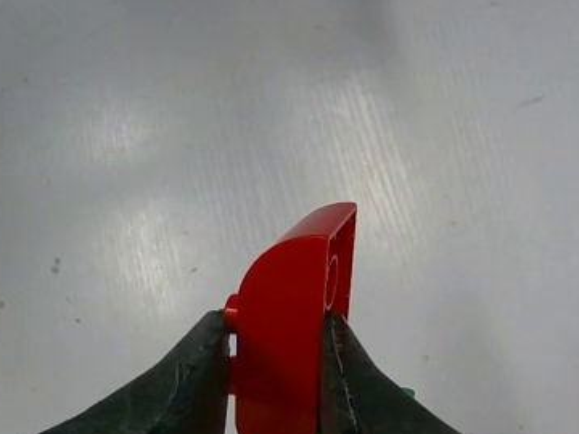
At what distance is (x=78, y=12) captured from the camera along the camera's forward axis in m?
0.40

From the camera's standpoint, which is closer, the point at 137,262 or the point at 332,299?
the point at 332,299

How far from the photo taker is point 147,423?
3.19 inches

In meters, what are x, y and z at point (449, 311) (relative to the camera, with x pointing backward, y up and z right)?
(-0.355, -0.054, 0.091)

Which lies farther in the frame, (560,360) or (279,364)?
(560,360)

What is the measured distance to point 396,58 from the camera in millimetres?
381

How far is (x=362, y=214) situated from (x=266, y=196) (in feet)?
0.19

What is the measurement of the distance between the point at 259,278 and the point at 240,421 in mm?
35

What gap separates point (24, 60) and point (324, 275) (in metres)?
0.34

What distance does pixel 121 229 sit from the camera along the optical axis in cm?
37.7

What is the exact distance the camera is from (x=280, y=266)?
0.13 metres

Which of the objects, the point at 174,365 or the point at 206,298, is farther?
the point at 206,298

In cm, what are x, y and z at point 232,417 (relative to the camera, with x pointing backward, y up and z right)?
(-34.7, -11.2, -3.2)

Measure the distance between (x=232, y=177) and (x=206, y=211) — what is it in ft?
0.08

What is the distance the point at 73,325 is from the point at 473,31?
0.967 feet

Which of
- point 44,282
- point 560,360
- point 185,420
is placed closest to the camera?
point 185,420

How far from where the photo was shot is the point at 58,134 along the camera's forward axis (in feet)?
1.28

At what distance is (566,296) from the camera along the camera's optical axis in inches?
13.83

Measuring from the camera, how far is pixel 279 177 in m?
0.37

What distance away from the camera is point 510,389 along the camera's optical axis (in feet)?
1.13

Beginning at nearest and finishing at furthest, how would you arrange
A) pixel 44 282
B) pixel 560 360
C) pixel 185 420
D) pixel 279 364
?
pixel 185 420
pixel 279 364
pixel 560 360
pixel 44 282

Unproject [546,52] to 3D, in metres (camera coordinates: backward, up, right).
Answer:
(-0.374, 0.097, 0.152)

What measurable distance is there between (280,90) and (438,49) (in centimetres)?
9.7
